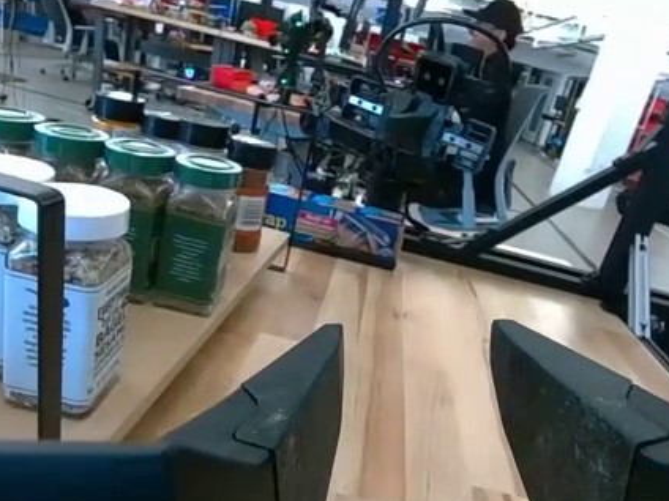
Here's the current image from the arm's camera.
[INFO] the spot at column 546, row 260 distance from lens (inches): 31.2
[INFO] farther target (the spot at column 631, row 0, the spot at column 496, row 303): spot at column 631, row 0
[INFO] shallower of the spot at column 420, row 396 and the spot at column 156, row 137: spot at column 420, row 396
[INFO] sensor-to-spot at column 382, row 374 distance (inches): 16.4
